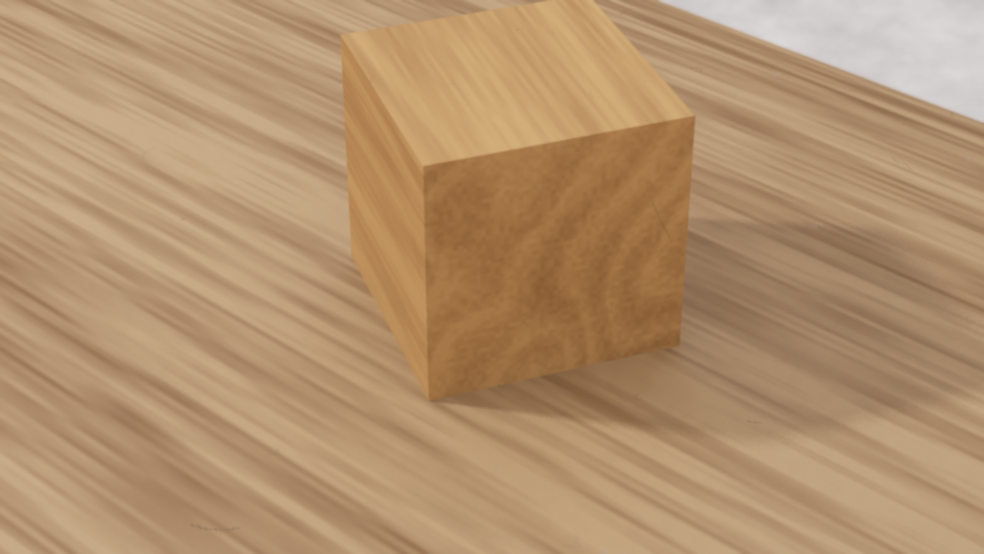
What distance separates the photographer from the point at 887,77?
1.947 metres

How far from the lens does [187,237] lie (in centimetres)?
47.5

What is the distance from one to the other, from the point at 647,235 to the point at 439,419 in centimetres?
6.0

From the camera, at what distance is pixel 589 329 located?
1.399 feet

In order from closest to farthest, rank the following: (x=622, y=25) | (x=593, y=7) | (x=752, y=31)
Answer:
(x=593, y=7) < (x=622, y=25) < (x=752, y=31)

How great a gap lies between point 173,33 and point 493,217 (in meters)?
0.196

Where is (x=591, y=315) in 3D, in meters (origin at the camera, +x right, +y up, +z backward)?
(0.022, -0.008, -0.424)

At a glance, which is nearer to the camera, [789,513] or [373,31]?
[789,513]

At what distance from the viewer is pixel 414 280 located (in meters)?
0.413

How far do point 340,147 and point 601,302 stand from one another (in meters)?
0.115

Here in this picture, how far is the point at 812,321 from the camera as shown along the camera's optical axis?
446 mm

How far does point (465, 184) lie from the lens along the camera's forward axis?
15.50 inches

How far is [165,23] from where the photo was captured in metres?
0.568

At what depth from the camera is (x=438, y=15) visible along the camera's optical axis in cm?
57.2

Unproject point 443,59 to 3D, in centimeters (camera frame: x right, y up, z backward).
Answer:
(-1.1, 4.8, -42.4)

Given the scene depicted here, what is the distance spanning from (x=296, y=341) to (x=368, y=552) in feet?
0.238

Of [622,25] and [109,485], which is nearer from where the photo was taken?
[109,485]

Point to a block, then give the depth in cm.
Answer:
(516, 192), 39.9 cm
